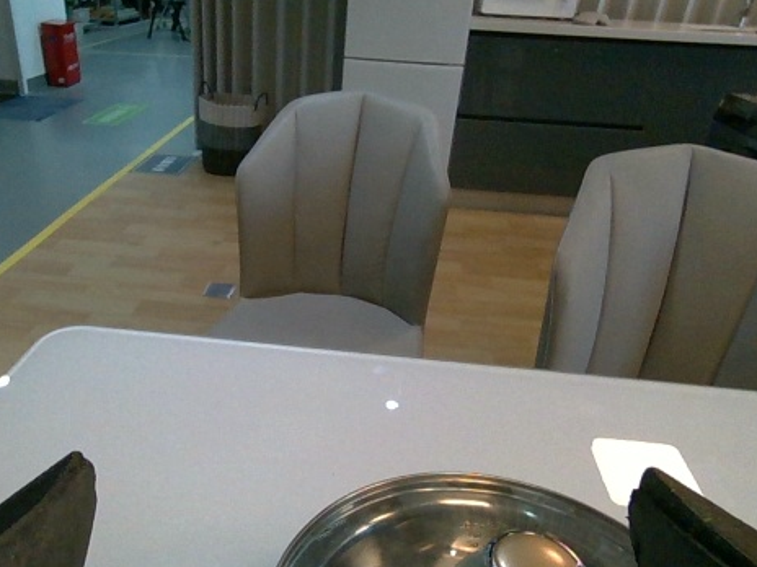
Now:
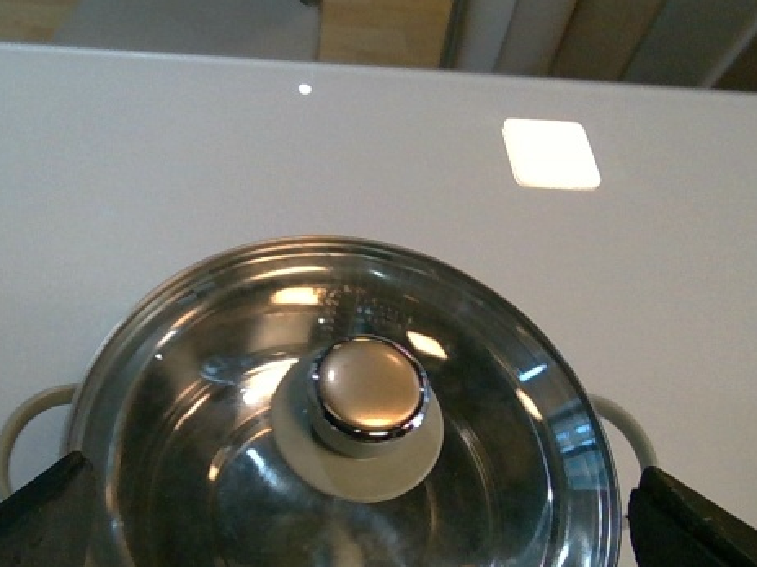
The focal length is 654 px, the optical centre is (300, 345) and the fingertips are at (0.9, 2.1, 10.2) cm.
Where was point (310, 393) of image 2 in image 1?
out of view
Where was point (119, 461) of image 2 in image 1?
out of view
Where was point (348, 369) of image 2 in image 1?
[518, 552]
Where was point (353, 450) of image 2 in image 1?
out of view
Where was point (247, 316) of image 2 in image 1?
[410, 540]
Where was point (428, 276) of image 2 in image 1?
[567, 515]
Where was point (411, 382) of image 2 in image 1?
out of view
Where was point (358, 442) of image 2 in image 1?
out of view
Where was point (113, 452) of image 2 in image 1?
out of view
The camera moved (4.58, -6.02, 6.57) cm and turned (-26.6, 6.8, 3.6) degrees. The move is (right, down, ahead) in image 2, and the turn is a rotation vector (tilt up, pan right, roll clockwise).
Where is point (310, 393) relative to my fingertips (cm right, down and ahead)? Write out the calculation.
Match in image 1: out of view, so can't triangulate
Estimated depth ≈ 24.3 cm
Right of the camera = (x − centre x) × depth / focal length = (310 − 300) × 24.3 / 654 = 0.4 cm
Down from the camera = (y − centre y) × depth / focal length = (393 − 345) × 24.3 / 654 = 1.8 cm
Offset = (right, down, depth) − fingertips = (0.4, 1.8, 24.3) − (0.9, 2.1, 10.2) = (-0.5, -0.3, 14.1) cm
Between the fingers? no
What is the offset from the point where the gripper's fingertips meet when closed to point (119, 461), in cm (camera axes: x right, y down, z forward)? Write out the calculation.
Match in image 1: out of view, so can't triangulate
Estimated depth ≈ 29.9 cm
Right of the camera = (x − centre x) × depth / focal length = (119 − 300) × 29.9 / 654 = -8.3 cm
Down from the camera = (y − centre y) × depth / focal length = (461 − 345) × 29.9 / 654 = 5.3 cm
Offset = (right, down, depth) − fingertips = (-8.3, 5.3, 29.9) − (0.9, 2.1, 10.2) = (-9.2, 3.2, 19.7) cm
Between the fingers? no
